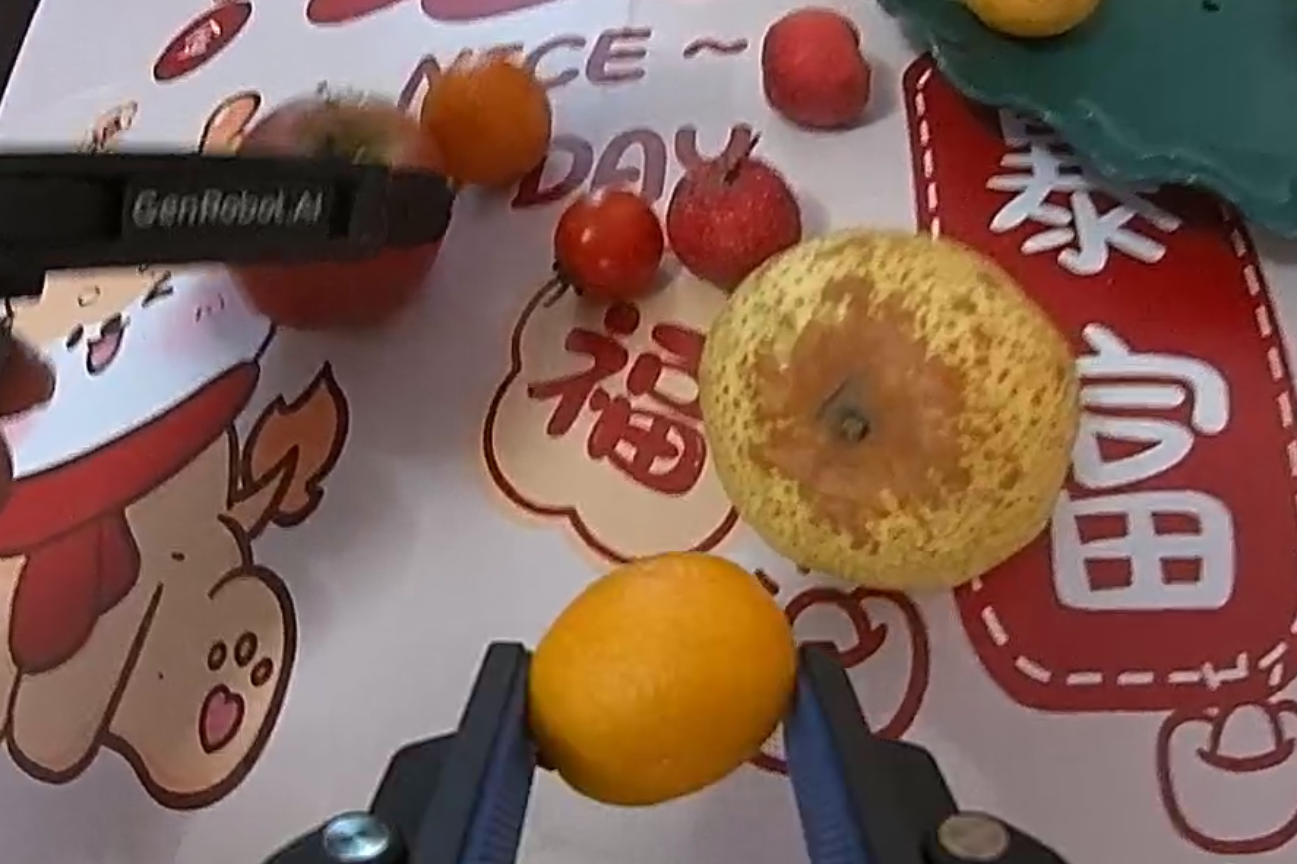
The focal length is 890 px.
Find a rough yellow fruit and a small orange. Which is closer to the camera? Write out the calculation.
Rough yellow fruit: at (888, 395), depth ≈ 14.0 cm
Small orange: at (490, 111), depth ≈ 23.0 cm
Depths: 14.0 < 23.0
Closer to the camera: rough yellow fruit
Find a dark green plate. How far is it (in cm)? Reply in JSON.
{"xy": [1212, 78], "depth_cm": 22.2}
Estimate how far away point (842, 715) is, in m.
0.100
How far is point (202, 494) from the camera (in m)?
0.223
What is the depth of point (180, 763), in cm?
18.4
